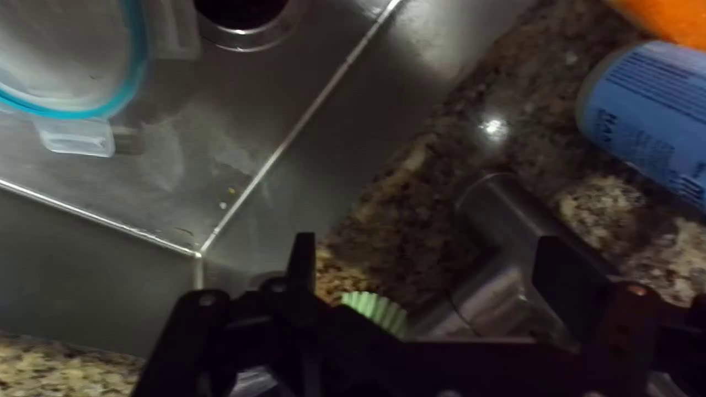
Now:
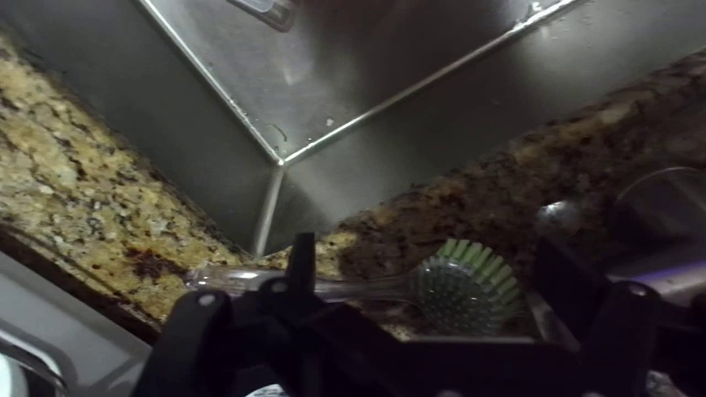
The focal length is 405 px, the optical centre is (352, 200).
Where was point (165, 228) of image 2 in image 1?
[103, 389]
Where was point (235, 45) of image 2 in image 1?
[103, 182]
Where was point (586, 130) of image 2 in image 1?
[404, 179]
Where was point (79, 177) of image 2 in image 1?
[4, 387]
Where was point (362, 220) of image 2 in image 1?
hidden
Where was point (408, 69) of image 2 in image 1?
[267, 138]
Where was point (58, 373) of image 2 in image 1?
out of view
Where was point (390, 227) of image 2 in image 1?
hidden
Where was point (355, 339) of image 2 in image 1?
on the gripper
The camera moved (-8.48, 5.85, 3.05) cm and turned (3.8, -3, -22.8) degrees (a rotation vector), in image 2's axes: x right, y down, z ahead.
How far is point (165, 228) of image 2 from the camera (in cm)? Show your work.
Same point in image 1: (103, 389)
Lens distortion: small
Corrected for the turn = (103, 389) rotated by (-3.8, 3, 22.8) degrees = (68, 307)
Parallax in x = 68 - 165 = -97 px
Pixels from centre = 68 - 352 = -284 px
Depth = (focal length * move right - pixels from centre * move ahead) / parallax = (405 * (-8.48) - (-284) * 3.05) / (-97) = (-3434.4 - (-866.2)) / (-97) = -2568.2 / (-97) = 26.5 cm
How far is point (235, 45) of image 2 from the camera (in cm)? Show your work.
Same point in image 1: (103, 182)
Lens distortion: small
Corrected for the turn = (103, 182) rotated by (-3.8, 3, 22.8) degrees = (153, 121)
Parallax in x = 153 - 235 = -82 px
Pixels from centre = 153 - 352 = -199 px
Depth = (focal length * move right - pixels from centre * move ahead) / parallax = (405 * (-8.48) - (-199) * 3.05) / (-82) = (-3434.4 - (-606.95)) / (-82) = -2827.45 / (-82) = 34.5 cm
